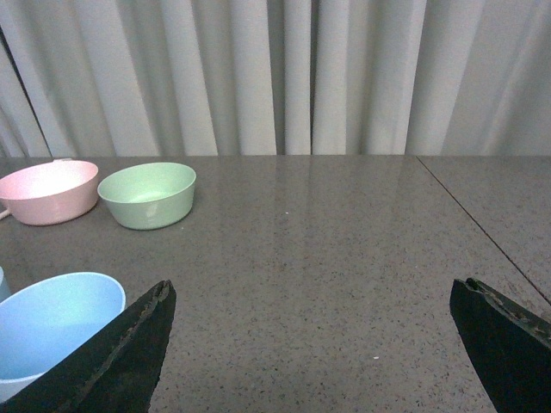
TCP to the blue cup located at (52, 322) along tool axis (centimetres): 7.9
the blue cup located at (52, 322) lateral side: left
